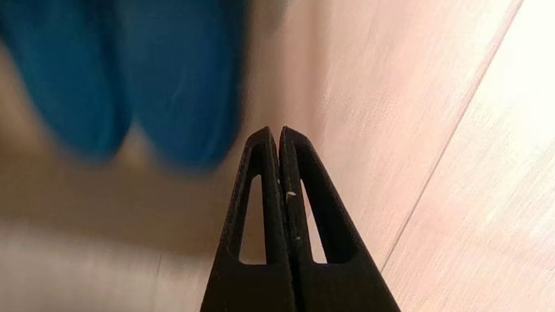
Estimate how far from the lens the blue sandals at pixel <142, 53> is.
26.3cm
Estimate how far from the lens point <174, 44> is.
25.7cm
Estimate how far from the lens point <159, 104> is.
28.0cm
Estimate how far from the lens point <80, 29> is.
25.9cm
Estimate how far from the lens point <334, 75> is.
26.7cm
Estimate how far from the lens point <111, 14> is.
25.2cm
